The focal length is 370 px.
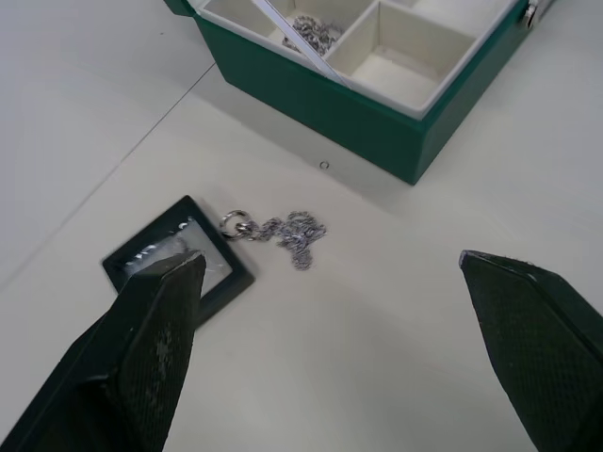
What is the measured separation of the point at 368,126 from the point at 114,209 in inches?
7.20

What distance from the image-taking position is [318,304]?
210mm

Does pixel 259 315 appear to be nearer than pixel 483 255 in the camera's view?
No

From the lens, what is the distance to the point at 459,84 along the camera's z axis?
0.583 ft

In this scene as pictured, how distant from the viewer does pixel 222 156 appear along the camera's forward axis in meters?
0.25

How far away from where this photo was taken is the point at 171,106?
0.900ft

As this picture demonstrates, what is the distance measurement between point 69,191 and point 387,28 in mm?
253

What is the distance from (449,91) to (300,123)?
0.10m

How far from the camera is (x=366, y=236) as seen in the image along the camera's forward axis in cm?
21.8

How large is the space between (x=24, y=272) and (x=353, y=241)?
0.743 ft

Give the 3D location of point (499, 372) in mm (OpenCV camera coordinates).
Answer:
(46, 34, 83)

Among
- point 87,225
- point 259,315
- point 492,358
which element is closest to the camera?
point 492,358

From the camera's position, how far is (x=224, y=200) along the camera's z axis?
23.9cm

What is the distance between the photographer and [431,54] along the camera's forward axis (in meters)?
0.23

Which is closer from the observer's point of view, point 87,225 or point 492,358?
point 492,358

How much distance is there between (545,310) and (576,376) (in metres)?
0.01

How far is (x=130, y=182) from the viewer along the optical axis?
10.27 inches

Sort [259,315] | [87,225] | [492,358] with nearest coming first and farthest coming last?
[492,358] < [259,315] < [87,225]

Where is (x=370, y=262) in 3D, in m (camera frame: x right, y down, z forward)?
(0.041, 0.022, 0.214)

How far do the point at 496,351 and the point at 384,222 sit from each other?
138 mm

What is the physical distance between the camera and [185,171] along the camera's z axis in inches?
9.94

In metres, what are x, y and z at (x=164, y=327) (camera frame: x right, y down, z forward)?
(-0.026, 0.020, 0.071)

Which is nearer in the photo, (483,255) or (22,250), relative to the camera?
(483,255)
